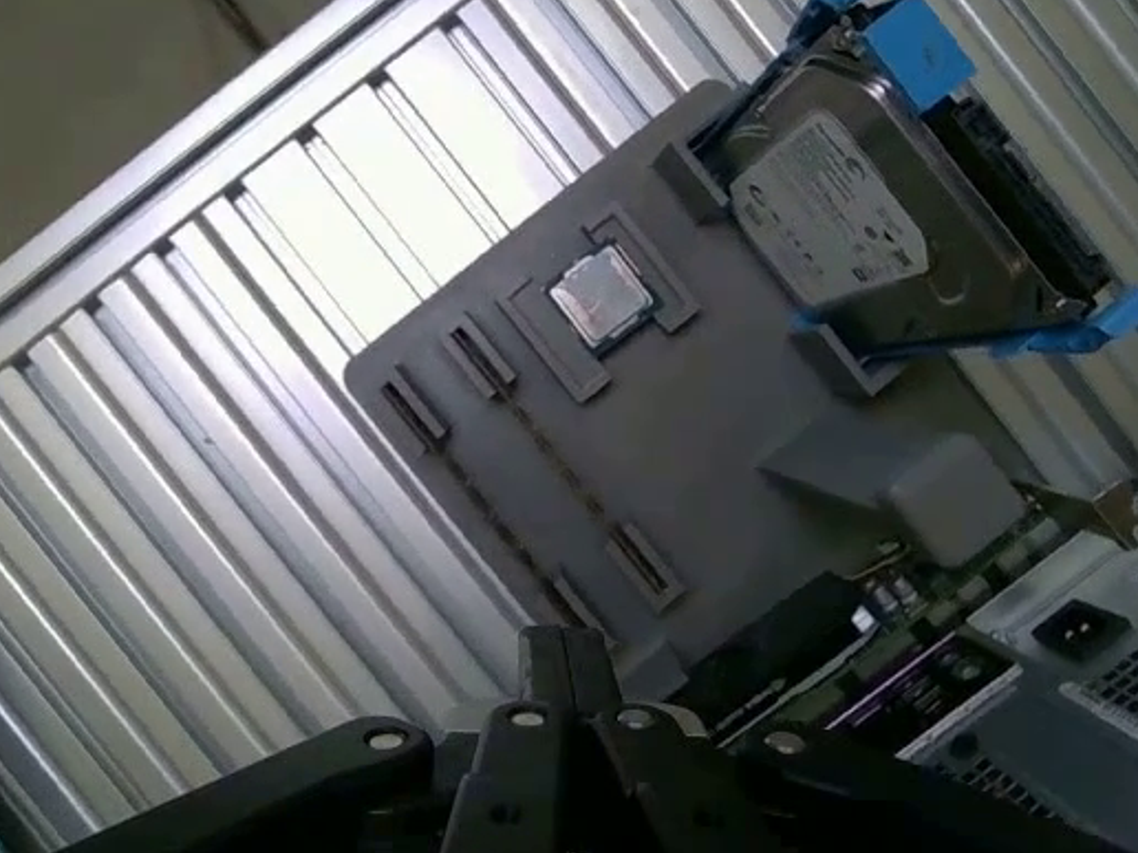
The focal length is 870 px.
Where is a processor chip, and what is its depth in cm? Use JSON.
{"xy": [598, 296], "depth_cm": 35.8}
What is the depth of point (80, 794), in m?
0.377
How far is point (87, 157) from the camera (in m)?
1.119
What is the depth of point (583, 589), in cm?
37.0
